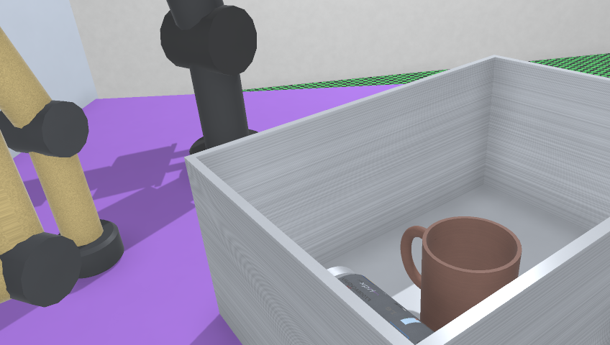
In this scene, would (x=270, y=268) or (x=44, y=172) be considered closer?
(x=270, y=268)

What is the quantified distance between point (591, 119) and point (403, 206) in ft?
0.684

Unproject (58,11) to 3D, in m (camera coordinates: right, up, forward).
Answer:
(-0.496, 0.325, 0.998)

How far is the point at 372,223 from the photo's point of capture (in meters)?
0.547

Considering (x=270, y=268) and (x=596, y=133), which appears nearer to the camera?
(x=270, y=268)

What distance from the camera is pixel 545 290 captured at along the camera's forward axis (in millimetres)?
248

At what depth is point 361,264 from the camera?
522mm

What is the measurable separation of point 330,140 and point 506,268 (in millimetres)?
194

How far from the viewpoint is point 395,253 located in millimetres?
532

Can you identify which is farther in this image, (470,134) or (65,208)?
(470,134)

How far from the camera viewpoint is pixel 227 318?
1.500 feet

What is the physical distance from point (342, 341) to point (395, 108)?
299mm

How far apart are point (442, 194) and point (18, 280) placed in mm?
448

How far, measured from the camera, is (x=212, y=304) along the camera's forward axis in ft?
1.614

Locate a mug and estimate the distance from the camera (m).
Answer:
(462, 251), 0.430 m

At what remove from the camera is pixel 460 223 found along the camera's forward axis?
41.7 centimetres

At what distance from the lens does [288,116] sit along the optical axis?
3.019 ft

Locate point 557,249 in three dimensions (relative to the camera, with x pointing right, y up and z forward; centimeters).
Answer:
(26.2, -8.0, 51.5)
